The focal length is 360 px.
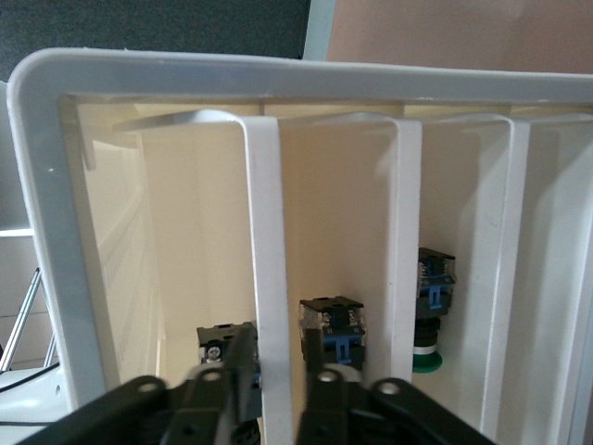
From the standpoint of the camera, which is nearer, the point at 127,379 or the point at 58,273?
the point at 58,273

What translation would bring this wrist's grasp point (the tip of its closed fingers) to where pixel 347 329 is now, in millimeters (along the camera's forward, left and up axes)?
(43, -38, 3)

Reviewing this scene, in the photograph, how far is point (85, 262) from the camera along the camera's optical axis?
0.381 feet

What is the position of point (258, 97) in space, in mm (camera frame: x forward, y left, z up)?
(120, 14, 43)

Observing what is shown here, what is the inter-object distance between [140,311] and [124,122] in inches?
6.41

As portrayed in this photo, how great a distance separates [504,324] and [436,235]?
0.07 m

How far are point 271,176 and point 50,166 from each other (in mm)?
66

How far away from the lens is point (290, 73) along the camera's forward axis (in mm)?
121

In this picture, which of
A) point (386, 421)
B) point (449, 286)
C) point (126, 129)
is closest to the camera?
point (386, 421)

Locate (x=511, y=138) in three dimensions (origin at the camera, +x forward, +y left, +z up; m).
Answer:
(0.174, -0.104, 0.043)

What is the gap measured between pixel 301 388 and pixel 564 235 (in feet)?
0.62

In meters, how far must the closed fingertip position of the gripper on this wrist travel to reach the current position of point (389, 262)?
0.07

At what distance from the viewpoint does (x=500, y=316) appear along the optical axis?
196 millimetres

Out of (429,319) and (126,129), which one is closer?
(126,129)

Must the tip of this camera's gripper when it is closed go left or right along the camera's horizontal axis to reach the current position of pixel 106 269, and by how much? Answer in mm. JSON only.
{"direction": "left", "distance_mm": 74}

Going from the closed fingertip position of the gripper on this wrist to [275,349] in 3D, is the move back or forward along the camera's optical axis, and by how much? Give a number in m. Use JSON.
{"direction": "back", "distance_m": 0.029}

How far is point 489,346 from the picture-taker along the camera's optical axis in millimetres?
200

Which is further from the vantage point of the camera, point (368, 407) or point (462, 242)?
point (462, 242)

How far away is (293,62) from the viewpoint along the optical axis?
0.397 feet

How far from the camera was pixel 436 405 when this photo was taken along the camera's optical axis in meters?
0.10

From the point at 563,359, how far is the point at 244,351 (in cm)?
21.5

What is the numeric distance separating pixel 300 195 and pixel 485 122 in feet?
0.38

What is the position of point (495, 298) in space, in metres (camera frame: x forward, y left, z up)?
(0.194, -0.107, -0.040)

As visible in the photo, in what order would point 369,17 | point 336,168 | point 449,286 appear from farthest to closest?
point 369,17, point 449,286, point 336,168

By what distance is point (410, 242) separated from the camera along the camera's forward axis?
0.526 feet

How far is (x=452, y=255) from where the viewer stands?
0.23 meters

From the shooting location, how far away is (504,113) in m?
0.17
